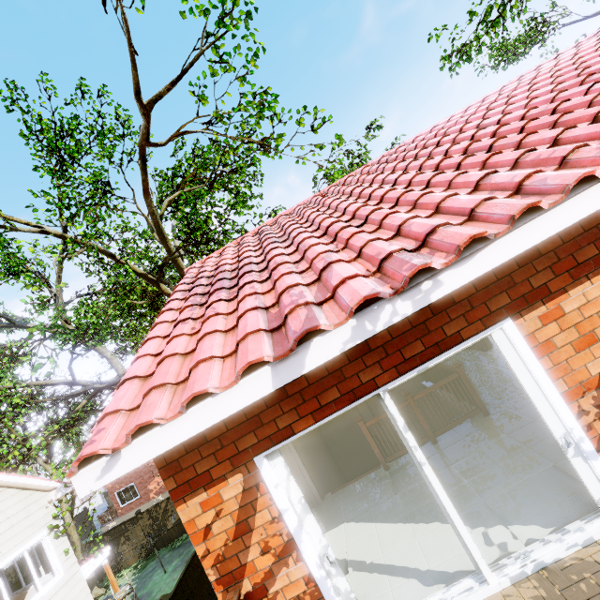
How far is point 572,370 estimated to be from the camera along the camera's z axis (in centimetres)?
298

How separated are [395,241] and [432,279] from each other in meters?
0.96

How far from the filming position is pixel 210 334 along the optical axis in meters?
3.51

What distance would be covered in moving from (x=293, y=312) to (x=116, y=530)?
22955mm

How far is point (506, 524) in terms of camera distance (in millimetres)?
3412

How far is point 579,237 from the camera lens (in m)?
3.07

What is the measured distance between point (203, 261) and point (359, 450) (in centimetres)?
716

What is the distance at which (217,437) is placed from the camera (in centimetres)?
321

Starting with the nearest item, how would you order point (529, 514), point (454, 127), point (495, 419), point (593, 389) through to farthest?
1. point (593, 389)
2. point (529, 514)
3. point (495, 419)
4. point (454, 127)

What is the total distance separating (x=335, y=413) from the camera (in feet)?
10.2

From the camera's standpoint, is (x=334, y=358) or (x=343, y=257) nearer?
(x=334, y=358)

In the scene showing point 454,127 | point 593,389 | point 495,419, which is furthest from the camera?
point 454,127

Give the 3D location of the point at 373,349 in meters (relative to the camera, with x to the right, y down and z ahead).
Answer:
(0.77, 0.52, 3.15)

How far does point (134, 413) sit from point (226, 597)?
6.94 ft

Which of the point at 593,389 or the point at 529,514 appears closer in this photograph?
the point at 593,389

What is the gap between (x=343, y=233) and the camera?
4.13 m

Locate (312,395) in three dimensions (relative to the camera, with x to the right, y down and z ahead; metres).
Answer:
(0.13, 1.00, 3.16)

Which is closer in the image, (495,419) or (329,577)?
(329,577)

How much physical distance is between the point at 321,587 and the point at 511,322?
10.7 feet

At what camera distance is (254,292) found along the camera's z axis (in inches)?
155

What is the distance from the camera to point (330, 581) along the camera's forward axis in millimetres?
3053

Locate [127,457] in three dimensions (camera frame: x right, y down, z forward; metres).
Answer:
(-1.52, 1.38, 2.64)

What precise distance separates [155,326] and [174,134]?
21.9ft
